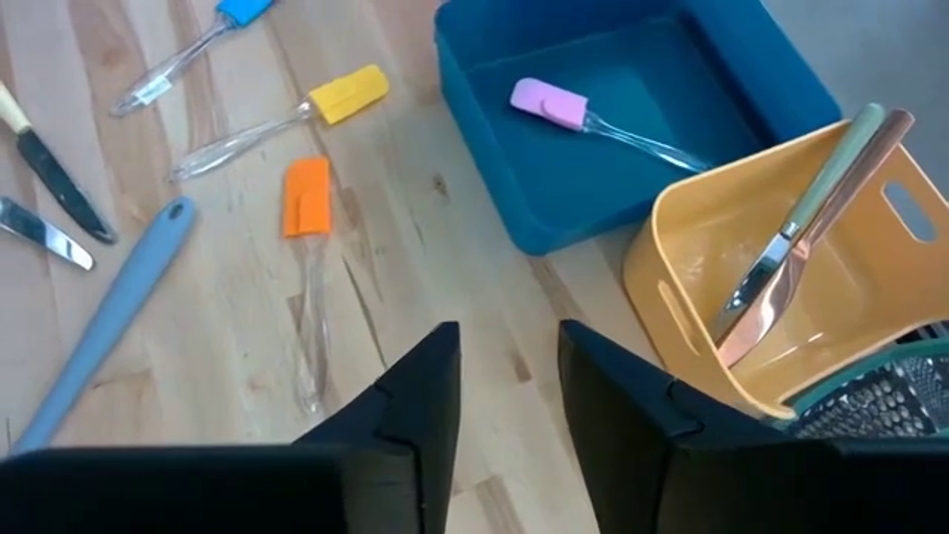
[request] Figure out the three-component gripper-frame offset to the pale green handle @ (868, 120). Reply in plain English.
[reply] 24.9 cm right, 3.3 cm up and 23.1 cm forward, gripper frame.
[request] Could you work out how far sideways the hand has to go to line up with the utensil @ (156, 249)? Reply in plain English.
[reply] Something like 21.4 cm left.
[request] Find the left/right offset of the knife @ (70, 198) relative to the tips of the gripper. Reply in plain English.
[reply] Looks like 28.0 cm left.
